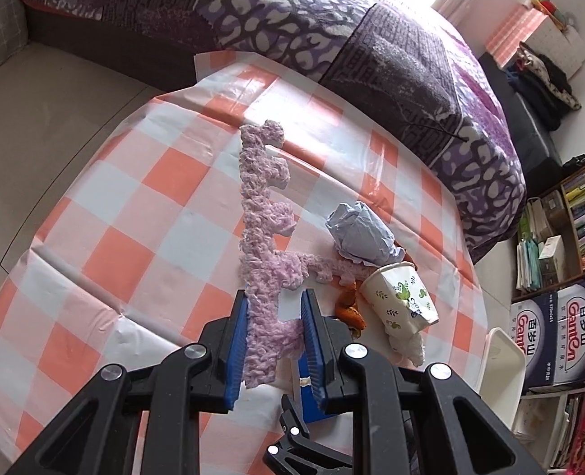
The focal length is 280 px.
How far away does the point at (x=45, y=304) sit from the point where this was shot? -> Around 17.6 cm.
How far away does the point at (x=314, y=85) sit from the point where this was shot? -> Around 41.9 cm.
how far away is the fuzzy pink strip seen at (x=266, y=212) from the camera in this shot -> Around 13.3 cm.
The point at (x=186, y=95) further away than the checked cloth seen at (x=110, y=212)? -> Yes.
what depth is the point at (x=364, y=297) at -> Around 30.9 cm.
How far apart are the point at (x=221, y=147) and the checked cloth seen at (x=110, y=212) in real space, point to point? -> Around 14.4 cm.
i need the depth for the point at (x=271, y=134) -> Around 14.6 cm.
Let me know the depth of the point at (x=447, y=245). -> Around 39.7 cm.
